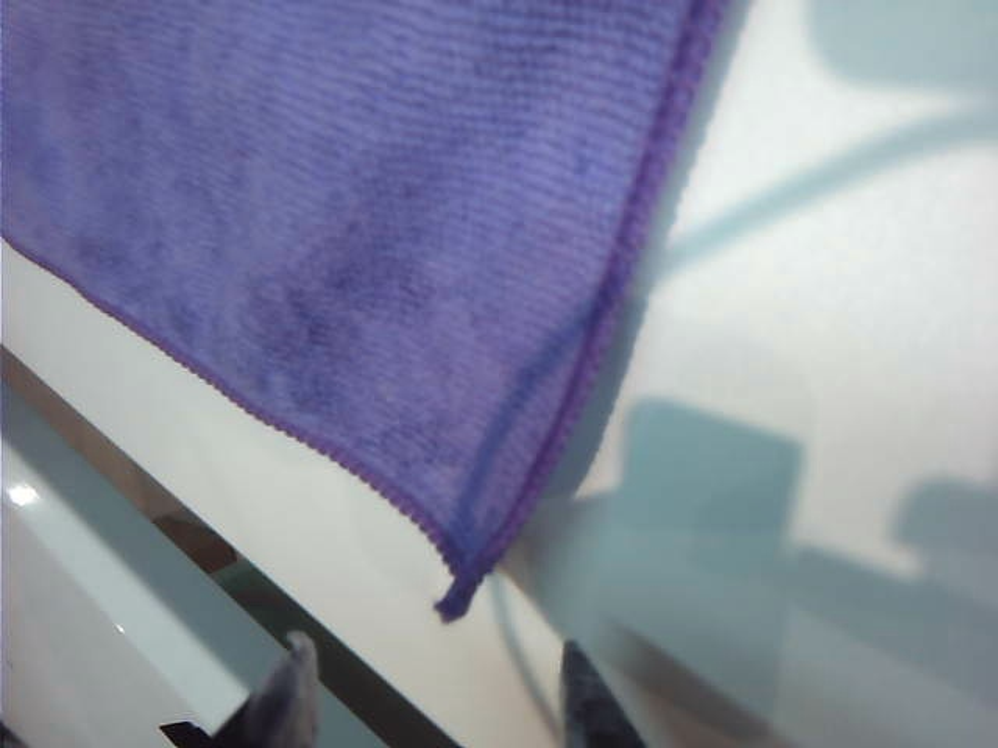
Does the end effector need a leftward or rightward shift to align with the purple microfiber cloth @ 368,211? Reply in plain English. Aligning the TCP with the purple microfiber cloth @ 368,211 requires a shift to the left.
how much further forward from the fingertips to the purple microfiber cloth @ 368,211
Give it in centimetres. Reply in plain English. The approach-axis offset between the TCP and the purple microfiber cloth @ 368,211 is 5.2 centimetres.
